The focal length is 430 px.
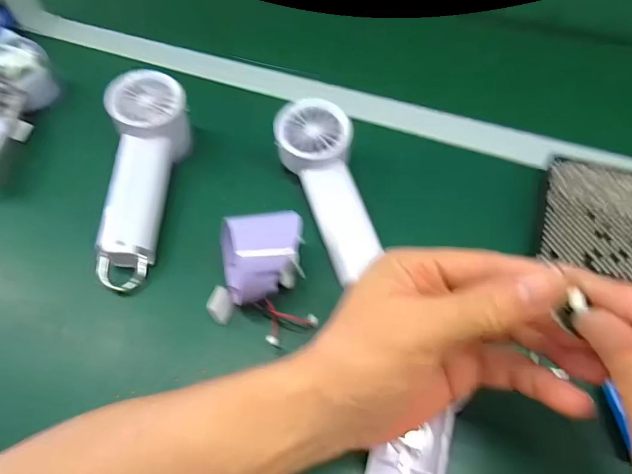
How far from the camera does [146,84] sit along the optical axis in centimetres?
38.4

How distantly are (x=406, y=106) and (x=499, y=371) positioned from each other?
0.31m

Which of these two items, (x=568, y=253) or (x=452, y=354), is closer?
(x=452, y=354)

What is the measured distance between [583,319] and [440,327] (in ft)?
0.18

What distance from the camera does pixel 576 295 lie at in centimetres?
17.3

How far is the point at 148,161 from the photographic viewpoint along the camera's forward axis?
14.58 inches

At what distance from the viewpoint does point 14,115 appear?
1.394 ft

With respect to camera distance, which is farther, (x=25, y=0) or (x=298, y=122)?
(x=25, y=0)

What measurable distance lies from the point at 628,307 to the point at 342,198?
224 millimetres

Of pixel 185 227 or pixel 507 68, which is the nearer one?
pixel 185 227

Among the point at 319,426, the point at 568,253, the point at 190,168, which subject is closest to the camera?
the point at 319,426

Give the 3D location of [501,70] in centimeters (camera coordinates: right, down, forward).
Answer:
(50.7, -45.3, 116.5)

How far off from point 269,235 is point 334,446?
14.1cm

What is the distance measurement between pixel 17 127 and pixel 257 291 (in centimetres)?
33.1

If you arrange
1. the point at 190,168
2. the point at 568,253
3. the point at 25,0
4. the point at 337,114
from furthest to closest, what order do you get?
1. the point at 25,0
2. the point at 190,168
3. the point at 337,114
4. the point at 568,253

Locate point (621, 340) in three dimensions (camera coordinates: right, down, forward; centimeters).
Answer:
(11.6, 3.9, 16.3)

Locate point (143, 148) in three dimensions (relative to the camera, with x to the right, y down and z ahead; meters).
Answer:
(-0.150, -0.077, 0.371)

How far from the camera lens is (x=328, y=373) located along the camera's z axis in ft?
0.65

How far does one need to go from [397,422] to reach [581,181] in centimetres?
26.8

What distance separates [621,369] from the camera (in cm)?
16.4

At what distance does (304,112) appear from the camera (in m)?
0.38

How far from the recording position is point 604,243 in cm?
33.0

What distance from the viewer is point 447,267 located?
8.45 inches
